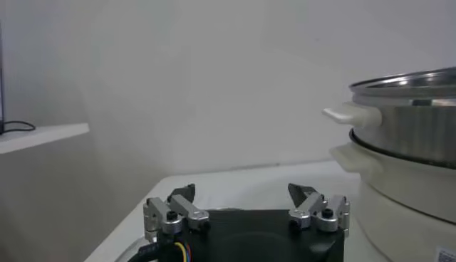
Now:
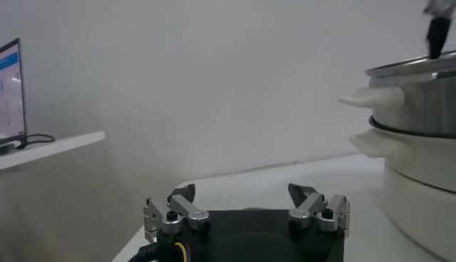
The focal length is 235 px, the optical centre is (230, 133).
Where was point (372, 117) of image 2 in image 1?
[353, 130]
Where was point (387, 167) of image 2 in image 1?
[363, 180]
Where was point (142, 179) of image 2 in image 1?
[126, 172]
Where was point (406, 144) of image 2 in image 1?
[380, 162]
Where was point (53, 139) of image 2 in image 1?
[33, 127]
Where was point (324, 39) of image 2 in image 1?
[314, 46]
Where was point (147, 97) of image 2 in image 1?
[134, 90]
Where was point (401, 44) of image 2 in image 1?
[387, 56]
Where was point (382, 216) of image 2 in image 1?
[356, 224]
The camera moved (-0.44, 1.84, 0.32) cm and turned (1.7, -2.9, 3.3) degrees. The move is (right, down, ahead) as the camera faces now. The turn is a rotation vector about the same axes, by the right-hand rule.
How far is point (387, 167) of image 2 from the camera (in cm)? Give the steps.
In image 1: (363, 180)
Lens distortion: small
Without the rotation = (363, 180) rotated by (-1.7, 2.9, -3.3) degrees = (383, 180)
Disparity in y = 180 − 167 = 13 px
Pixels from centre = 180 − 133 = 47 px
Depth = (focal length × move down − pixels from centre × move ahead) / disparity = (235 × 1.84 − 47 × 0.32) / 13 = (432.4 − 15.04) / 13 = 417.36 / 13 = 32.1 cm
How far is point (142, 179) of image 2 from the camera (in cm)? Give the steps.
In image 1: (126, 172)
Lens distortion: small
Without the rotation = (126, 172) rotated by (-1.7, 2.9, -3.3) degrees = (142, 184)
Disparity in y = 184 − 179 = 5 px, too small to triangulate
Estimated depth ≈ 75.8 cm
